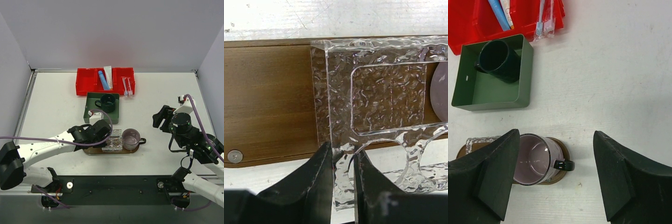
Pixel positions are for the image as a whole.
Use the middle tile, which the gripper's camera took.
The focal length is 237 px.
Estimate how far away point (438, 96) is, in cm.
20.1
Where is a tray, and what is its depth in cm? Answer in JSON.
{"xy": [238, 104], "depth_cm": 18.0}
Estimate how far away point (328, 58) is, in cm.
10.6
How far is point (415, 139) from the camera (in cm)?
13.5
